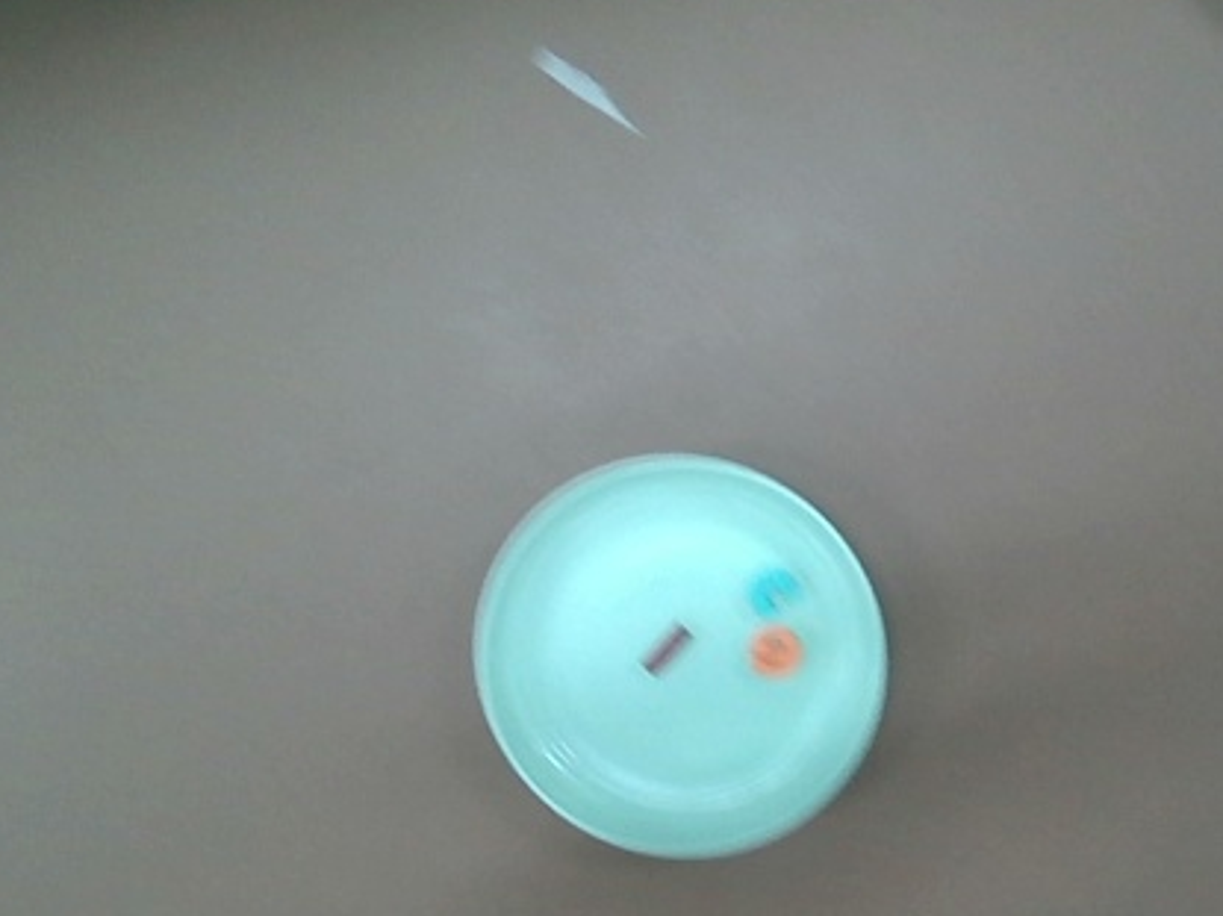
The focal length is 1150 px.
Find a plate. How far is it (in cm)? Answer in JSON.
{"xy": [679, 646], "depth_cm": 57.2}
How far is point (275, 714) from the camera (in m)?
0.58
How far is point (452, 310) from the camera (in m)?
0.55
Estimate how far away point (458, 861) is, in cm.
59.5
